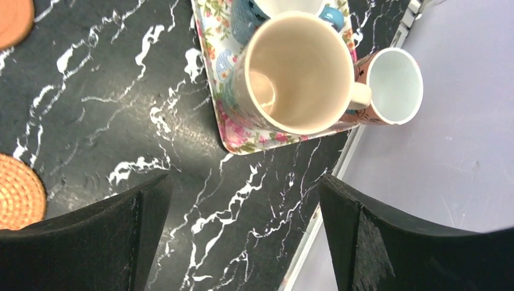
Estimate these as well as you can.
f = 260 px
Input: After mirroring the image top-to-bottom, on which side of the gripper, right or left, would the beige cup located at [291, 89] sit?
1) left
2) right
Output: 2
Input: Suppose someone nudged the beige cup farther from the gripper. In the camera's view, would it shift right or left?
1) left
2) right
Output: 2
